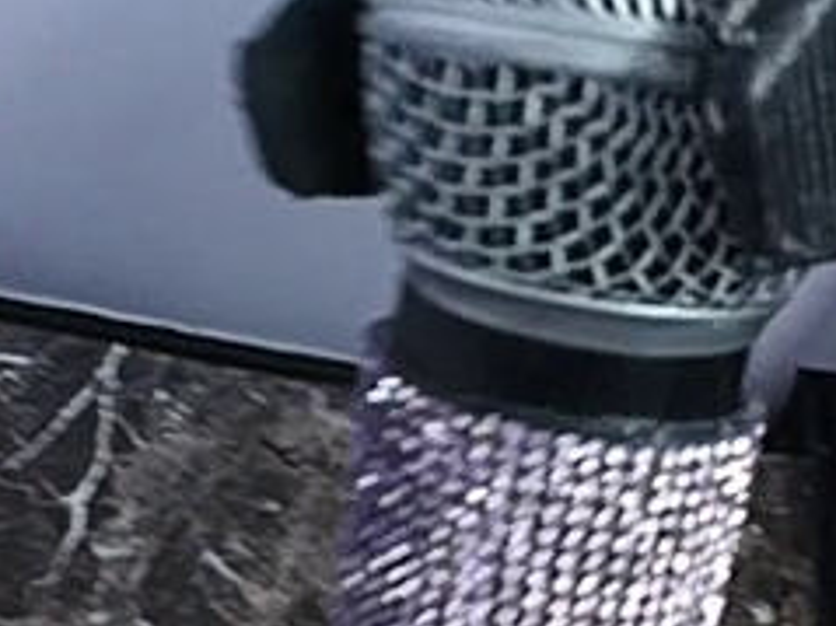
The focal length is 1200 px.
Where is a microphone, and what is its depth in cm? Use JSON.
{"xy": [557, 431], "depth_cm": 10.0}
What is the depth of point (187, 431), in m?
0.645
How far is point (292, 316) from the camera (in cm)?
76.7
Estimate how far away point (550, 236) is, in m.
0.095
